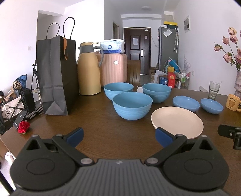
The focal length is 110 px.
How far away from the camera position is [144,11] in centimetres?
325.6

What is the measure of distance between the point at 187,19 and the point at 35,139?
2.701 m

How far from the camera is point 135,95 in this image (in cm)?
48.1

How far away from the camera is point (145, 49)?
4498mm

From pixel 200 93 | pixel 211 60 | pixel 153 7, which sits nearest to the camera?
pixel 200 93

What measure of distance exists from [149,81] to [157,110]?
364.6 centimetres

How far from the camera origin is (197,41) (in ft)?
4.625

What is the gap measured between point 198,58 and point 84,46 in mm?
1789

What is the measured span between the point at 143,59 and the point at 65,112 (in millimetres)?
4817

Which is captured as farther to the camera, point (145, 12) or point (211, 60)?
point (145, 12)

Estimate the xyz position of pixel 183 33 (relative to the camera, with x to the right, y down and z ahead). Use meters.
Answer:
(1.538, -1.621, 2.020)

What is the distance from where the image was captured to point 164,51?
9.191ft

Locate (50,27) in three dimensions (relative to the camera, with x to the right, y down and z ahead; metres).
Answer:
(-2.365, -2.481, 2.675)

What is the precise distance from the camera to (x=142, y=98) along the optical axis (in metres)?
0.465

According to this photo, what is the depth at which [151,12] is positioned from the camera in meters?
3.272

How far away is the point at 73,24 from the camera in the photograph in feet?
8.380

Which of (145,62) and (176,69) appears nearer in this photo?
(176,69)

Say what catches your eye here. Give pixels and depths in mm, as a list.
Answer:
- cream plate (177,121): 374 mm
- brown table (105,129): 367 mm
- pink case (113,68): 692 mm
- black paper bag (56,75): 380 mm
- tan thermos jug (88,69): 604 mm
